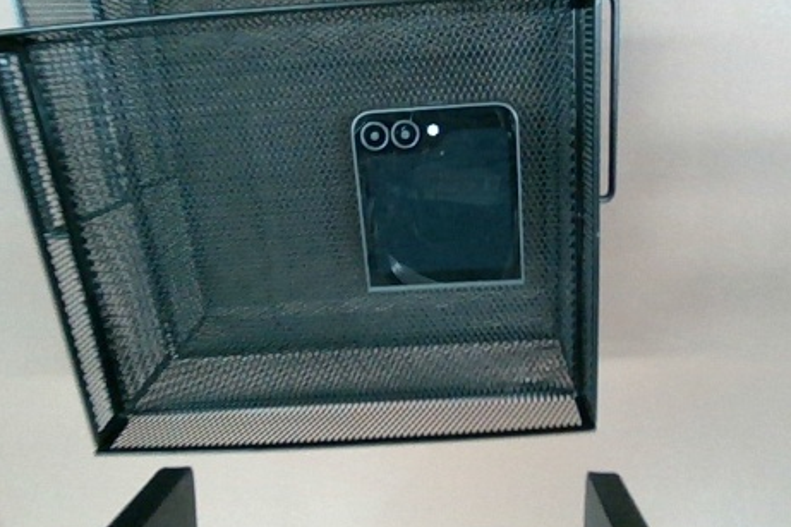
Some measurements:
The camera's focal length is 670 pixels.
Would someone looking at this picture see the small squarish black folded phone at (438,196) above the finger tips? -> yes
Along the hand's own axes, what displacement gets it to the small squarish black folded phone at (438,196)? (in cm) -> 1 right / 7 up / 14 forward
